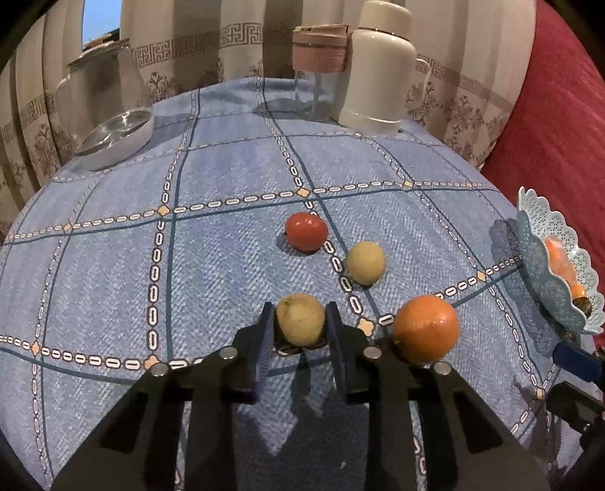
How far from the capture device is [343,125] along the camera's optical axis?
0.348 m

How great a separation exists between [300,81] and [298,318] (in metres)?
0.371

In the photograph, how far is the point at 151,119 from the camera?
0.271 meters

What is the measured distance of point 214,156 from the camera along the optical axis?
238mm

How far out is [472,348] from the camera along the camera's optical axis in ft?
0.386

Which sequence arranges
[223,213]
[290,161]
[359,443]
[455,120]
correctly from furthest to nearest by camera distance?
[455,120] > [290,161] > [223,213] > [359,443]

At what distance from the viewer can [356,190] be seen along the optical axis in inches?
8.50

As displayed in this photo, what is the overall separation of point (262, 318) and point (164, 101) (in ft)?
1.485

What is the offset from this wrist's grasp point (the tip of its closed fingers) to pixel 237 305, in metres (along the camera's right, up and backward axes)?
(-0.037, 0.001, -0.003)

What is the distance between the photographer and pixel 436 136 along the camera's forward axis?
2.085 feet

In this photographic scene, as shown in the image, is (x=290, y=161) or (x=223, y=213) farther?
(x=290, y=161)

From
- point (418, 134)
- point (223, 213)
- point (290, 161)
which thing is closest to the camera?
point (223, 213)

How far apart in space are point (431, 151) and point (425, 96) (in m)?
0.309

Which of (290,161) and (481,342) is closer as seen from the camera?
(481,342)

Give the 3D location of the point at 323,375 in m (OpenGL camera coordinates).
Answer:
(0.012, -0.067, -0.110)

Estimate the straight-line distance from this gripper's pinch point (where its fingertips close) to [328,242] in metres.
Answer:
0.062

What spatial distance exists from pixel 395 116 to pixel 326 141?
0.159m

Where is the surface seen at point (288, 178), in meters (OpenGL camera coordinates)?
(-0.011, 0.068, -0.217)

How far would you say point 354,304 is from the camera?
0.140 m

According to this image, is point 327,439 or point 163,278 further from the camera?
point 163,278

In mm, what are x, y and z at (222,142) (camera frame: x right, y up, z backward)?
(-98, 137, -264)

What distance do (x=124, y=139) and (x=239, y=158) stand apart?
192mm

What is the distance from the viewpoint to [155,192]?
0.192 m

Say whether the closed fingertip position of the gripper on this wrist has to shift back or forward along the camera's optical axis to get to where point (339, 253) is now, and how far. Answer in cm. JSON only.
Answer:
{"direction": "forward", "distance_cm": 3.5}

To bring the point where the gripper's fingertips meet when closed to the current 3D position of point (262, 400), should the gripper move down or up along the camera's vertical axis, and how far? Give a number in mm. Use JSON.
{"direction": "down", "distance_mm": 42}

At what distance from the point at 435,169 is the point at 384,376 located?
0.305 meters

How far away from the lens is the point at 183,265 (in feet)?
0.482
